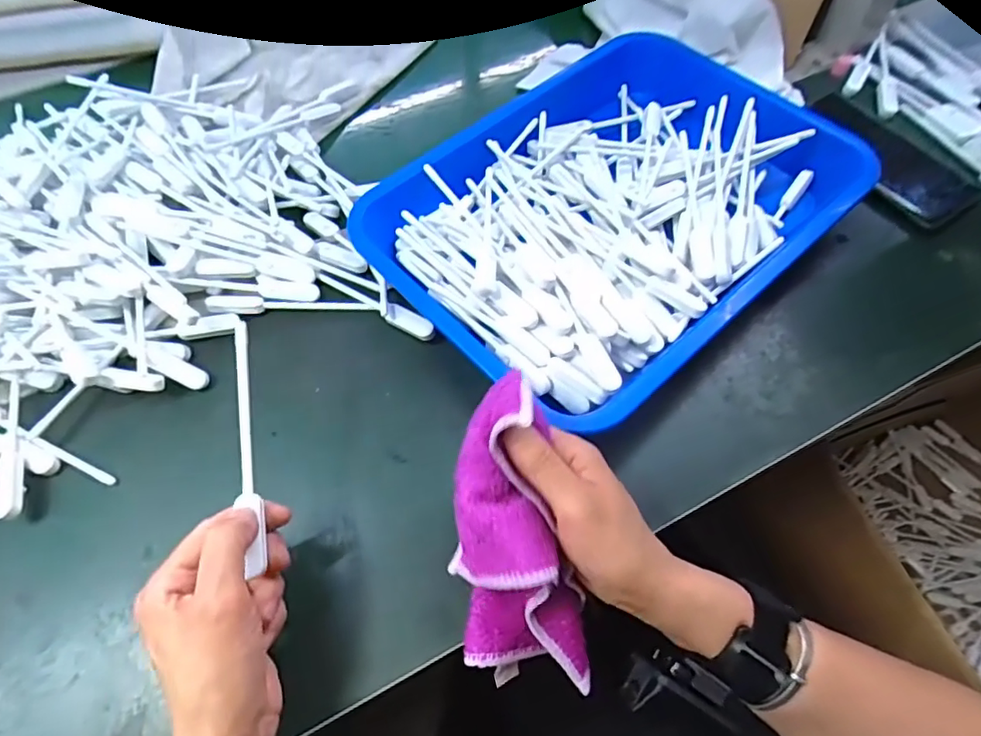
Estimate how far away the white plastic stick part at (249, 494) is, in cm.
33.1
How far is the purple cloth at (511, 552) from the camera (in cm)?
32.0
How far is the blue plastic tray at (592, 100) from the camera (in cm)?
47.7
